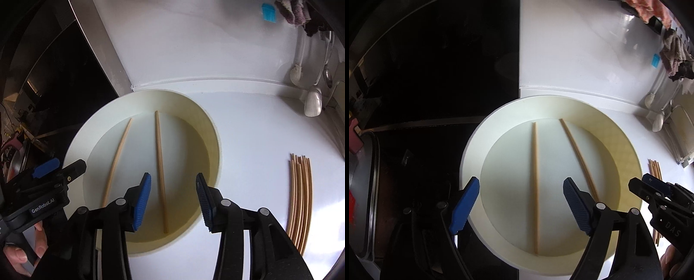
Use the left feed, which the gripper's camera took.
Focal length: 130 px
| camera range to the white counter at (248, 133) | 24.0 cm |
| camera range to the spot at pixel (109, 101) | 29.3 cm |
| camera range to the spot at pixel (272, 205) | 16.0 cm |
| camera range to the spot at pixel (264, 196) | 17.4 cm |
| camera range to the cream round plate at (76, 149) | 23.1 cm |
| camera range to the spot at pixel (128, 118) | 29.4 cm |
